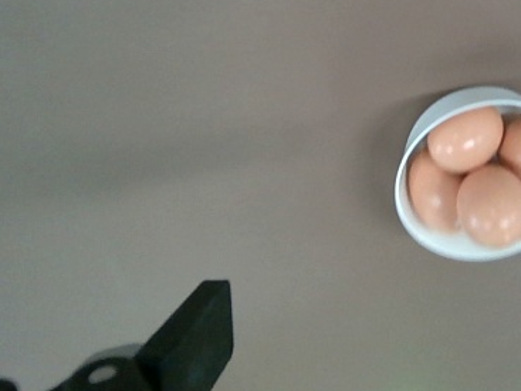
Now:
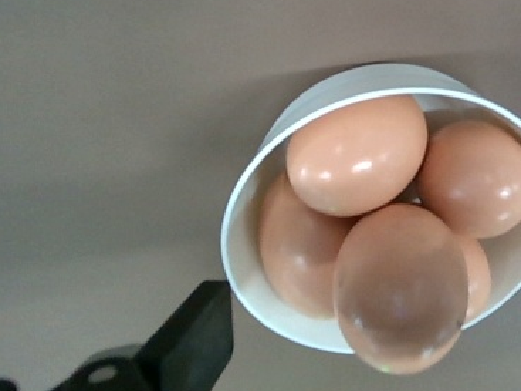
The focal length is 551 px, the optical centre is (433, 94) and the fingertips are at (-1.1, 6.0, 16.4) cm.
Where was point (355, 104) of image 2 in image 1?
[463, 111]
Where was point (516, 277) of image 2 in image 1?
out of view
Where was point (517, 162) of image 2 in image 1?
out of view
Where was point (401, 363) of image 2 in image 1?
[496, 249]
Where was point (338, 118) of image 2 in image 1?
[455, 119]
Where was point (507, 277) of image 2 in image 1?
out of view
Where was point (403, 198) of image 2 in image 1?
[491, 164]
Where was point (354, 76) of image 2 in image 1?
[458, 95]
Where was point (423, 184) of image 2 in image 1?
[502, 153]
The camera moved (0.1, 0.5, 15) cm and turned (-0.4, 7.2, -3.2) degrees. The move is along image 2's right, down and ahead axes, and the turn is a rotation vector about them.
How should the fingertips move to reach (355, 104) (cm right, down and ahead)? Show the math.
Match in image 1: (463, 111)
Lens distortion: small
With the camera's turn undone = (463, 111) rotated by (0.4, -7.2, 3.2) degrees = (393, 107)
Disparity in x = 393 - 355 = 38 px
Pixels from centre = 393 - 433 = -40 px
Depth = (focal length * move right - pixels from centre * move ahead) / disparity = (551 * 0.1 - (-40) * 15) / 38 = (55.1 - (-600)) / 38 = 655.1 / 38 = 17.2 cm
Right of the camera = (x - centre x) * depth / focal length = (355 - 433) * 17.2 / 551 = -2.4 cm
Down from the camera = (y - centre y) * depth / focal length = (104 - 94) * 17.2 / 551 = 0.3 cm
From the fingertips = (right, down, depth) - fingertips = (-2.4, 0.3, 17.2) - (-1.1, 6.0, 16.4) = (-1.3, -5.7, 0.8) cm
Is that point where the fingertips would close? no
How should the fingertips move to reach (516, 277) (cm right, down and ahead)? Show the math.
Match in image 1: out of view, so can't triangulate
Depth by eye: about 21.4 cm
Right of the camera = (x - centre x) * depth / focal length = (516 - 433) * 21.4 / 551 = 3.2 cm
Down from the camera = (y - centre y) * depth / focal length = (277 - 94) * 21.4 / 551 = 7.1 cm
From the fingertips = (right, down, depth) - fingertips = (3.2, 7.1, 21.4) - (-1.1, 6.0, 16.4) = (4.3, 1.1, 5.0) cm
Is that point where the fingertips would close? no
